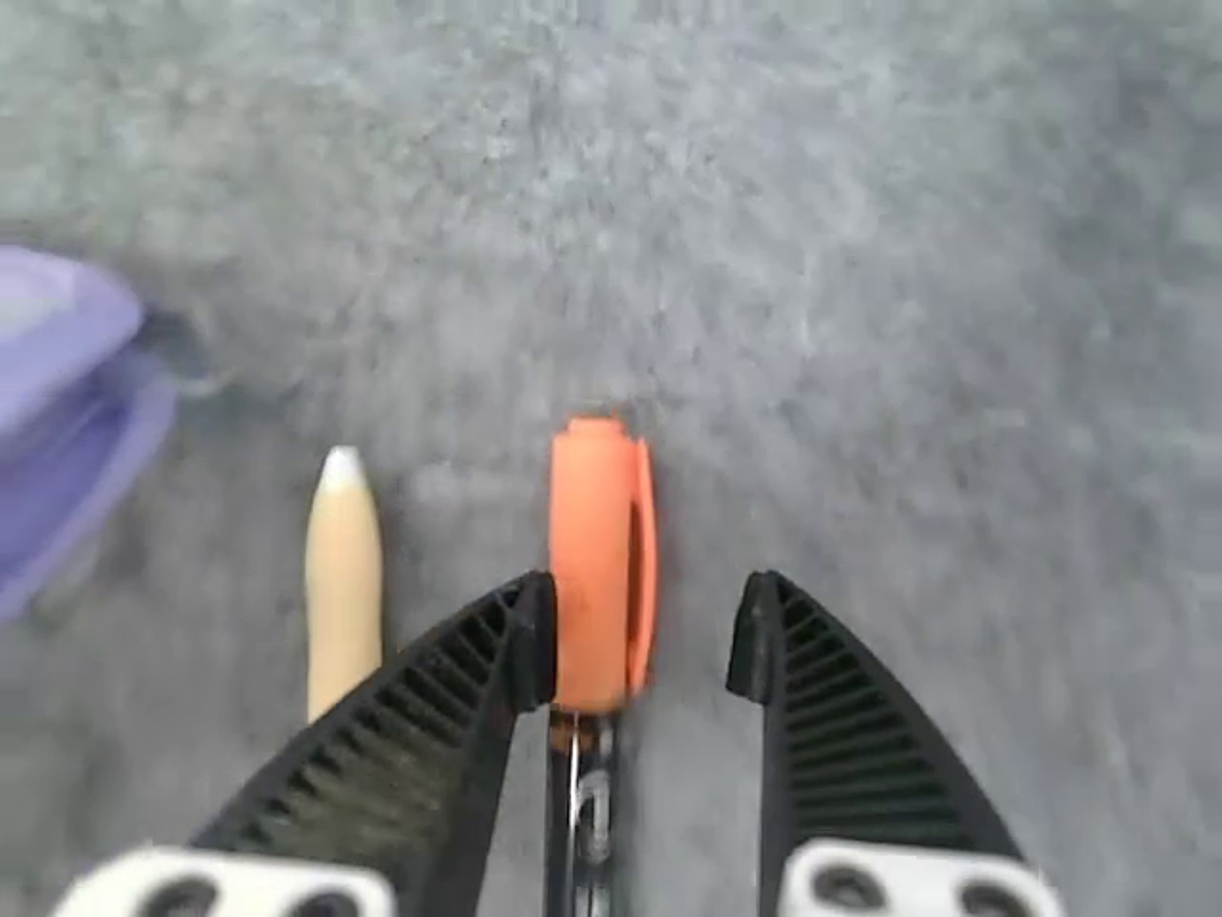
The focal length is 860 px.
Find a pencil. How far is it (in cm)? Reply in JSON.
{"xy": [346, 575], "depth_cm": 12.9}
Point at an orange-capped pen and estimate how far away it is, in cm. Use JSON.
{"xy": [602, 554], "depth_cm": 12.7}
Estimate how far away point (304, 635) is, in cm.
13.7
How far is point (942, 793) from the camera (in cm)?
8.6
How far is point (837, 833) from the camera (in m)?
0.08
